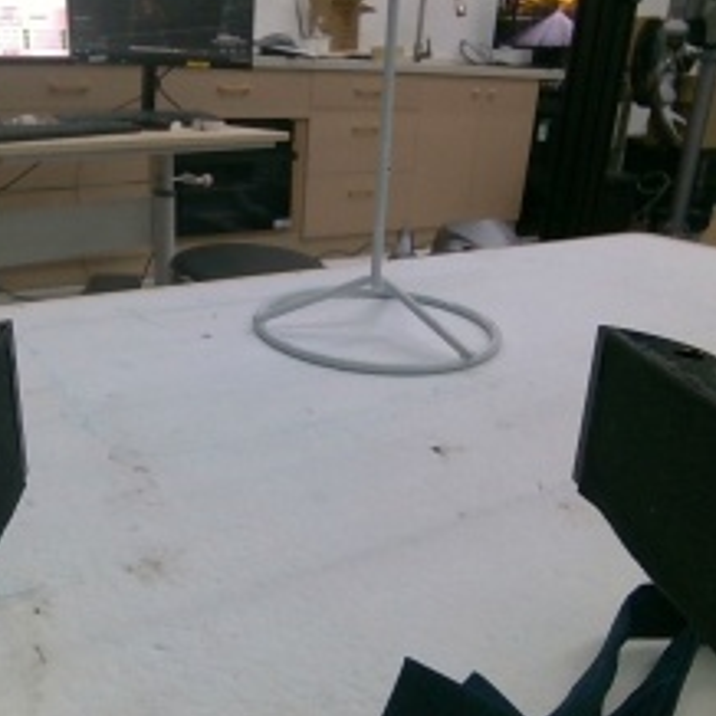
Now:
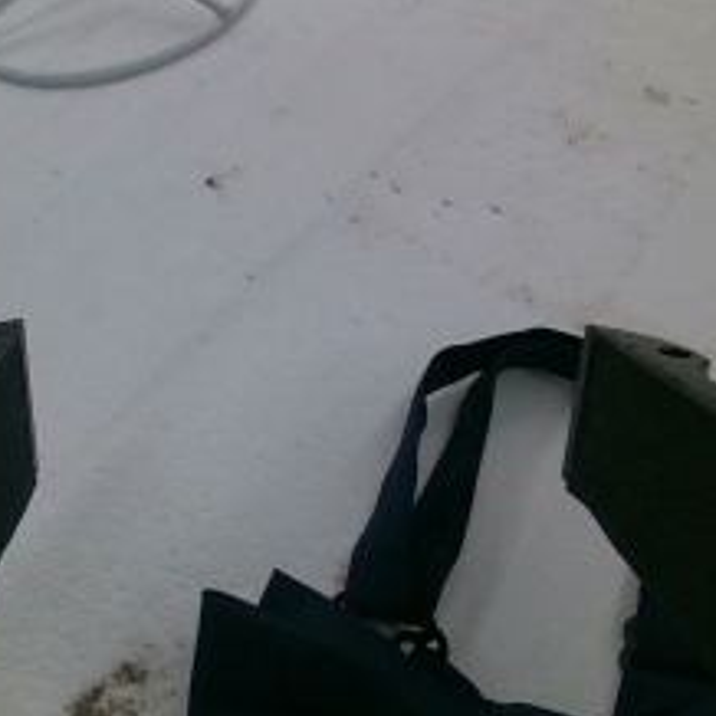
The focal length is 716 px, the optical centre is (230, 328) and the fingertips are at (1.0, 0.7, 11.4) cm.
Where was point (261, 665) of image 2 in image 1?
out of view
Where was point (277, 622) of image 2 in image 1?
[476, 694]
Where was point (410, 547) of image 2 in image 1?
out of view
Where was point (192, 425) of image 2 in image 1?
[392, 593]
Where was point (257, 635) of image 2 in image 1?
[454, 699]
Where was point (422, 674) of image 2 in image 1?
out of view
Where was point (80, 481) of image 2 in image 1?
[282, 598]
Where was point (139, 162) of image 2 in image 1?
[378, 422]
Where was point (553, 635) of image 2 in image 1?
out of view
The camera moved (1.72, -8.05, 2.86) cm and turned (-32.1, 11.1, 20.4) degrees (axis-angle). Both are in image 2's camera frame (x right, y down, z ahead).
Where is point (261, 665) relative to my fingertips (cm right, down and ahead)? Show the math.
In image 1: out of view, so can't triangulate
Depth: about 13.0 cm
Right of the camera = (x - centre x) * depth / focal length = (261 - 230) * 13.0 / 716 = 0.6 cm
Down from the camera = (y - centre y) * depth / focal length = (665 - 328) * 13.0 / 716 = 6.1 cm
Offset = (right, down, depth) - fingertips = (0.6, 6.1, 13.0) - (1.0, 0.7, 11.4) = (-0.4, 5.4, 1.6) cm
If I closed now, would that point be between the fingertips? no
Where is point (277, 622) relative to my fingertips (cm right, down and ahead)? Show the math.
In image 1: (476, 694)
Lens distortion: small
Without the rotation = (476, 694) rotated by (32.1, -11.1, -20.4) degrees = (345, 195)
Disparity in y = 195 - 622 = -427 px
Pixels from centre = 195 - 328 = -133 px
Depth = (focal length * move down - pixels from centre * move ahead) / disparity = (716 * (-8.05) - (-133) * 2.86) / (-427) = (-5763.8 - (-380.38)) / (-427) = -5383.42 / (-427) = 12.6 cm
Right of the camera = (x - centre x) * depth / focal length = (277 - 230) * 12.6 / 716 = 0.8 cm
Down from the camera = (y - centre y) * depth / focal length = (622 - 328) * 12.6 / 716 = 5.2 cm
Offset = (right, down, depth) - fingertips = (0.8, 5.2, 12.6) - (1.0, 0.7, 11.4) = (-0.2, 4.5, 1.2) cm
If I closed now, would that point be between the fingertips? no
